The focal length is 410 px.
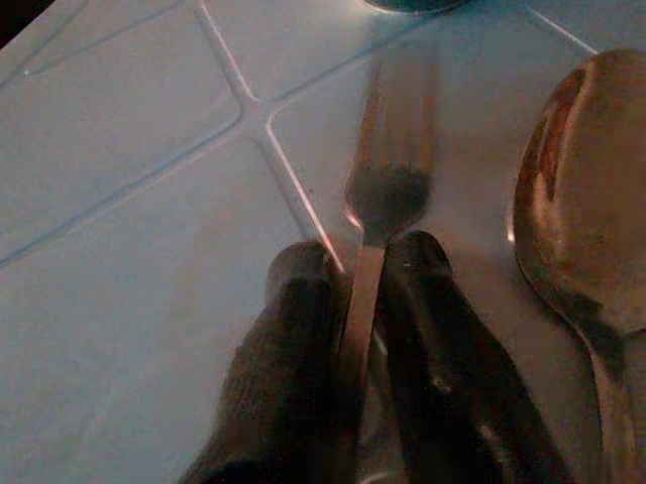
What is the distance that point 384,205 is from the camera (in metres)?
0.11

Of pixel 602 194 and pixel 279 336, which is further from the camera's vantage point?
pixel 602 194

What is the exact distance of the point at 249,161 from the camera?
0.415 feet

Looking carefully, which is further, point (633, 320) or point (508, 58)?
point (508, 58)

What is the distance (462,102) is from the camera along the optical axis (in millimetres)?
127

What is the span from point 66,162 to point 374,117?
4.39 inches

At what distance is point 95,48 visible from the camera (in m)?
0.18

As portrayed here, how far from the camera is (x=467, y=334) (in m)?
0.07

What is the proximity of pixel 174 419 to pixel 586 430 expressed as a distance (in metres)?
0.09

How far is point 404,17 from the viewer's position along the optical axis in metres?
0.14

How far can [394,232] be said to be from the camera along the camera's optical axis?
107 mm

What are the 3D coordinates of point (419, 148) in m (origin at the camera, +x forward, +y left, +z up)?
(0.120, -0.028, 0.026)

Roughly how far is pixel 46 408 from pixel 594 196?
14.4 centimetres

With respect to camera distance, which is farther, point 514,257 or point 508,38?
point 508,38

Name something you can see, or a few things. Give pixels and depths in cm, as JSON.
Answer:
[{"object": "slim silver metal fork", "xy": [379, 217], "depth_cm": 11.0}, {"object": "shiny metal spoon", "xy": [580, 232], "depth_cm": 9.5}]

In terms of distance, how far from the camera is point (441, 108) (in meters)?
0.13

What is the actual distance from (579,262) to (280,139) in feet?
0.29

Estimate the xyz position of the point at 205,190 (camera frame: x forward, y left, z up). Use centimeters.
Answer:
(12.5, 3.6, 1.4)
